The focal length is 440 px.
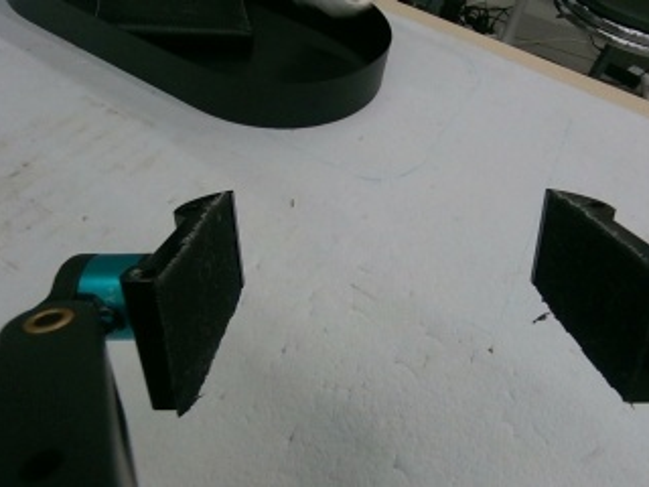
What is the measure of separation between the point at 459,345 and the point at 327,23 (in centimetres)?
27.0

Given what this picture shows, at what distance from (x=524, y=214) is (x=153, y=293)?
0.21 m

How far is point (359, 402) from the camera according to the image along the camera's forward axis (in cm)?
16.4

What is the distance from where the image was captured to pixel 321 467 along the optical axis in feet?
0.49

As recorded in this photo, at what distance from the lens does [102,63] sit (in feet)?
0.93

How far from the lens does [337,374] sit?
170mm

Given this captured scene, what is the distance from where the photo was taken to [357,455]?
0.15 m

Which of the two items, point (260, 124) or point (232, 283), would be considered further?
point (260, 124)

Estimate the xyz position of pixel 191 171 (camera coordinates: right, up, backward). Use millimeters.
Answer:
(-68, 37, -230)

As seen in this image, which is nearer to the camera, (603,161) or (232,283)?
(232,283)

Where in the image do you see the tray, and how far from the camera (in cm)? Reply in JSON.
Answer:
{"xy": [268, 96], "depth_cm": 24.2}

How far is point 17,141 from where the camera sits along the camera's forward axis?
9.12 inches

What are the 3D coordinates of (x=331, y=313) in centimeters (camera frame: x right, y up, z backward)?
(0.3, -2.9, -18.6)

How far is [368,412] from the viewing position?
0.16 metres

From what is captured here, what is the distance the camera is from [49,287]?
0.18 m

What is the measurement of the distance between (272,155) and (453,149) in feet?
0.36

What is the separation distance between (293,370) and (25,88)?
0.746 feet

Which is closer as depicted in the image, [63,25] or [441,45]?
[63,25]
